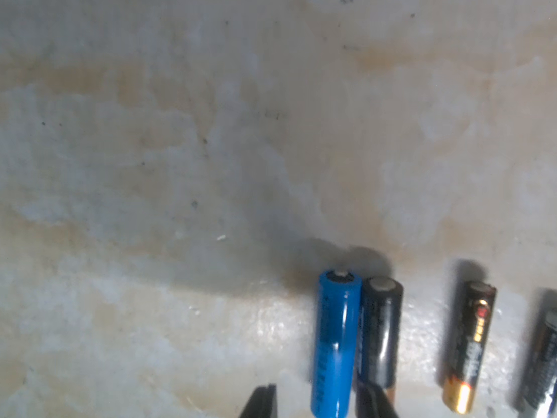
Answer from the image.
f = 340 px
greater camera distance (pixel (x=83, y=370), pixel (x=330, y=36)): pixel (x=83, y=370)
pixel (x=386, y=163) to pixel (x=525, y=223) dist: 1.9in
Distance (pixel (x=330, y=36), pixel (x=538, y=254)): 3.7in
